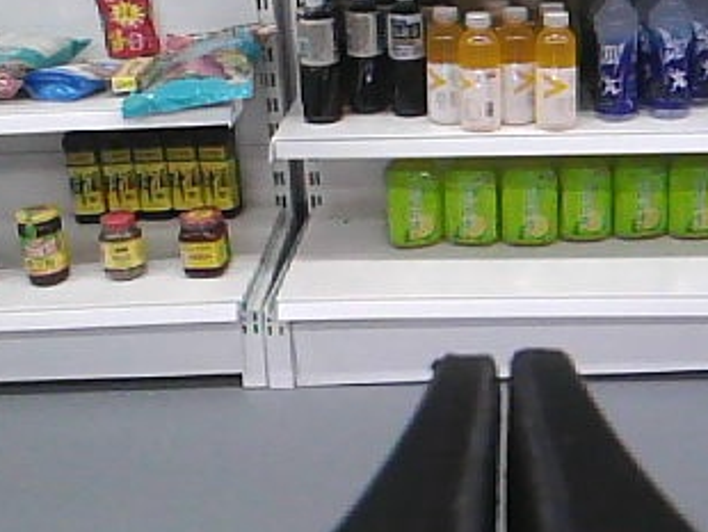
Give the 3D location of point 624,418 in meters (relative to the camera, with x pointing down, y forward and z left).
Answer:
(0.240, 1.759, -0.421)

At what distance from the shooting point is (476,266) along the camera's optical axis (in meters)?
1.91

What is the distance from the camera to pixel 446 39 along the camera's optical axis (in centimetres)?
174.6

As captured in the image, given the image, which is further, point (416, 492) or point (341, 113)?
point (341, 113)

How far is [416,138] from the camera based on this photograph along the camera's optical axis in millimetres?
1780

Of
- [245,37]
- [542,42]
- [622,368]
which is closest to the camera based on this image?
[542,42]

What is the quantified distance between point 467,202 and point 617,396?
16.08 inches

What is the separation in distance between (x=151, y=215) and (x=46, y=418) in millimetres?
404

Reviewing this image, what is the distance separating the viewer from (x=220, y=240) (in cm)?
195.6

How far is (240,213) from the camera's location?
2.17m

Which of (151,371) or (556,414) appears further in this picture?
(151,371)

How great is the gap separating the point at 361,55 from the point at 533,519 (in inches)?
70.38

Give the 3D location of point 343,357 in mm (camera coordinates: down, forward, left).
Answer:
(149, 1888, 16)

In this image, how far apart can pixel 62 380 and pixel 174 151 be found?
428 millimetres

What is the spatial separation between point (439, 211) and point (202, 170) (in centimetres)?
43.5

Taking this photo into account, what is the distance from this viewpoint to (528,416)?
10.1 cm

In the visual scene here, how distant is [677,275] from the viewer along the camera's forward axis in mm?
1827

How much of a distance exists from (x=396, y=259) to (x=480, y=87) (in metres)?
0.38

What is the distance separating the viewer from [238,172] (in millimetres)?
2112

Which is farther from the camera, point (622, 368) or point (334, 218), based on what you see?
point (334, 218)

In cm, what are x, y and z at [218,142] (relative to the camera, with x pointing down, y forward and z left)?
(-21.9, 203.4, 24.0)

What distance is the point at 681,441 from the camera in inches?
66.92

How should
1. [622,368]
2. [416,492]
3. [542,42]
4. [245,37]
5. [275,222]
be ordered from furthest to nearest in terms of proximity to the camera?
[275,222], [245,37], [622,368], [542,42], [416,492]
